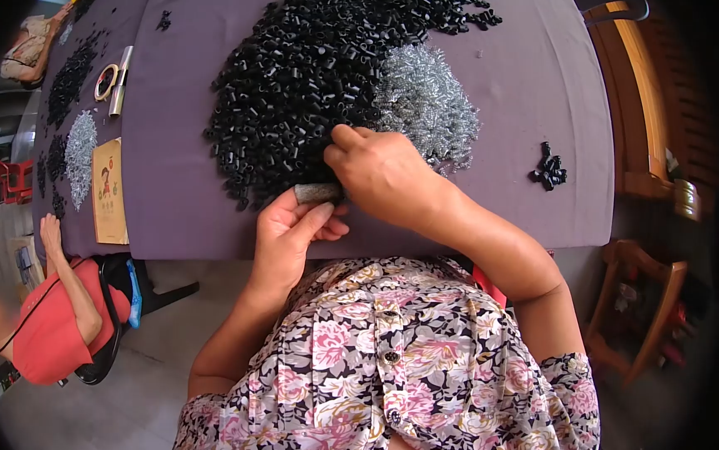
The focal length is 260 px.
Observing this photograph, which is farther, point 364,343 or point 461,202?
point 461,202

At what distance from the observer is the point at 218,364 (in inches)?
10.06

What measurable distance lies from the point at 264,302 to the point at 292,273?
0.150 feet

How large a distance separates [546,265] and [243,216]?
38.3 centimetres

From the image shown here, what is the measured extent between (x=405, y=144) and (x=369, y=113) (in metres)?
0.064

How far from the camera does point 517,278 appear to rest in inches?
9.20

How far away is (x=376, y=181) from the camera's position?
0.729ft

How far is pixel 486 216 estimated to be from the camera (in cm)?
23.8

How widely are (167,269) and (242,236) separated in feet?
3.154

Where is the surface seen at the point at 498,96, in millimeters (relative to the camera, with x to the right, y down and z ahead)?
(193, -179, 282)

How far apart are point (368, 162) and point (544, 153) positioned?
284mm

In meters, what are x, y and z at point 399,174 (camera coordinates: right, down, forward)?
(0.036, -0.044, 0.223)

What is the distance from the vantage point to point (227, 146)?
0.292 meters

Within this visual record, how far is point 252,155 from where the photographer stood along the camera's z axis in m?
0.294

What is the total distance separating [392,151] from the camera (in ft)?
0.741

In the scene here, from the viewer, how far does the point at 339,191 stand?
277 millimetres

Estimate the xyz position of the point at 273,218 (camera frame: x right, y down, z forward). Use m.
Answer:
(-0.090, -0.007, 0.256)

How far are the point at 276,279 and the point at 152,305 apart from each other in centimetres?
81.6

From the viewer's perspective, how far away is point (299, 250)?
9.96 inches
